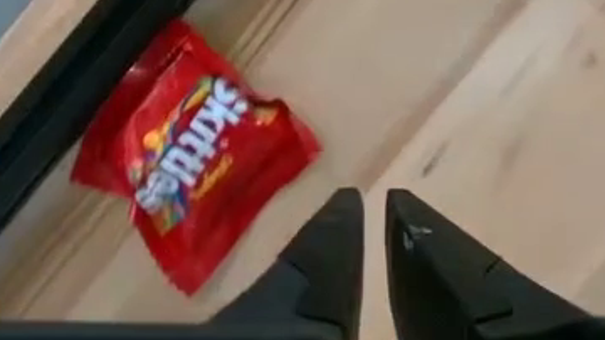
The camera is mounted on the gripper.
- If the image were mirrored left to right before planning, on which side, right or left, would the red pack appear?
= right
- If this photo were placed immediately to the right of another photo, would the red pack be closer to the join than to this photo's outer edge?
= yes
